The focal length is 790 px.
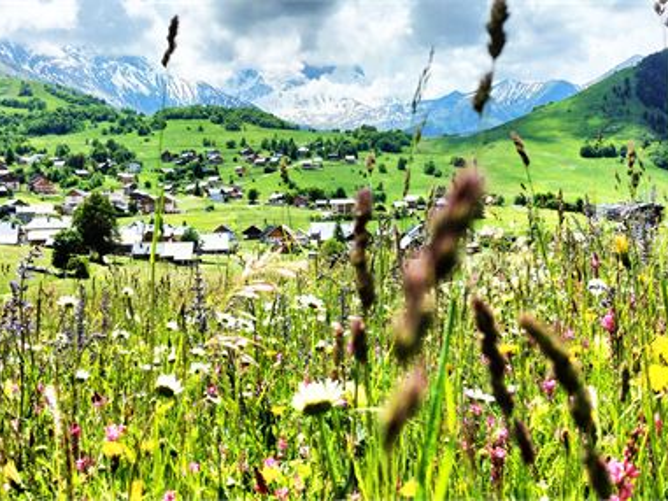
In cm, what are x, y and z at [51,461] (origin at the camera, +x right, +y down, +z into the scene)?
(-97, 73, 270)

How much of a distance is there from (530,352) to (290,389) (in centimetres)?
110

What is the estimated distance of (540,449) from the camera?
2.62m

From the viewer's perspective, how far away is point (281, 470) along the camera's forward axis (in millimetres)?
2630

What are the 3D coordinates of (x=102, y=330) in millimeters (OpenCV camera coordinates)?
(-1490, 514, 5057)

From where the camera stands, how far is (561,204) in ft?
14.1

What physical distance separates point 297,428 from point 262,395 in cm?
21

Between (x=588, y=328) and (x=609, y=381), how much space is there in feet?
1.95

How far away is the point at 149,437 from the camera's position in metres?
2.55

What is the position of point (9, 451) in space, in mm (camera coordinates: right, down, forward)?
(-1190, 737, 2869)

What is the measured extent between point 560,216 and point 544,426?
6.18 feet

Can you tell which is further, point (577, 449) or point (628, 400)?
point (628, 400)

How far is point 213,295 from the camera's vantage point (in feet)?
12.9

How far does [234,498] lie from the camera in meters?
2.50

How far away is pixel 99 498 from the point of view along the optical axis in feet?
7.92

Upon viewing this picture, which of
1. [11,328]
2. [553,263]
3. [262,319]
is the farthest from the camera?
[553,263]

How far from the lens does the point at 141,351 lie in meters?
4.37

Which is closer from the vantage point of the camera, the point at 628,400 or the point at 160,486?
the point at 160,486

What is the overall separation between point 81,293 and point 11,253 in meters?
68.5

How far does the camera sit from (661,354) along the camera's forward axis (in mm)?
2715

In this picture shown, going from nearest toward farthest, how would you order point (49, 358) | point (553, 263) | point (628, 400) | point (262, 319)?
point (628, 400), point (49, 358), point (262, 319), point (553, 263)

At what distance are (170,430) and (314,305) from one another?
1873 mm

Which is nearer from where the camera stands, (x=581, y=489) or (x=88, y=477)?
(x=581, y=489)
